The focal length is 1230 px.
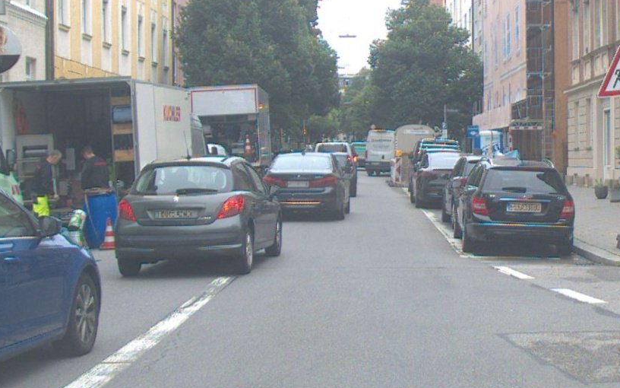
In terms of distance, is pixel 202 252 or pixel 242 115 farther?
pixel 242 115

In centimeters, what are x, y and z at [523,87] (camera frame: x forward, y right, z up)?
(5493, 964, 456)

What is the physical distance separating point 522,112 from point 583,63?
61.2 ft

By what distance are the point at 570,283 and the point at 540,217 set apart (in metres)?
4.11

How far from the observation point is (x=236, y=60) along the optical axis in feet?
206

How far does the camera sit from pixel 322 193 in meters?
26.5

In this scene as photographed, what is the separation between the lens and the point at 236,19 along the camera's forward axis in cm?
6510

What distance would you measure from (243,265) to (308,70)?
5025cm

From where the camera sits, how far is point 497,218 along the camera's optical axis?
18540mm

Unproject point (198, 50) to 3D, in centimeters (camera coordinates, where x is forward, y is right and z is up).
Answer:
(6420, -570, 704)

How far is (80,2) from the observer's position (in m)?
48.3

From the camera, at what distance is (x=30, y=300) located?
8.60 metres

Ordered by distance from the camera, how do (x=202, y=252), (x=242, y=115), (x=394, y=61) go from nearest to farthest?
(x=202, y=252)
(x=242, y=115)
(x=394, y=61)

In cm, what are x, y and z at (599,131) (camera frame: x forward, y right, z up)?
(4350, 1043, 214)

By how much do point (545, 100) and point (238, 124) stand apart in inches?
547

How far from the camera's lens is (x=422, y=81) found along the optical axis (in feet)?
257

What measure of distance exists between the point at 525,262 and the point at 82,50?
108 ft

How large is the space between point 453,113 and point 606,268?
207 ft

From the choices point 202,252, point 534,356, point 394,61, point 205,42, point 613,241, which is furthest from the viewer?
point 394,61

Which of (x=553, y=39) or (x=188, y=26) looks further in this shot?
(x=188, y=26)

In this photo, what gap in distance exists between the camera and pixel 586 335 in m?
10.1

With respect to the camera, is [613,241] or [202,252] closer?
[202,252]

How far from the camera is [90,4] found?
1976 inches
